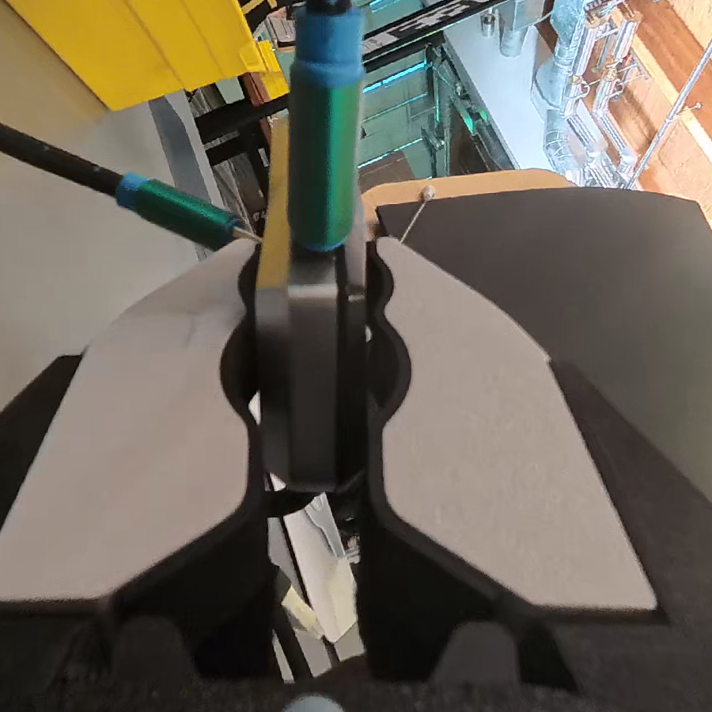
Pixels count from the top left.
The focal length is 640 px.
viewer distance to the point at (629, 570): 2.8 inches
the point at (32, 312) depth: 8.3 inches
depth at the point at (675, 43): 168.1 inches
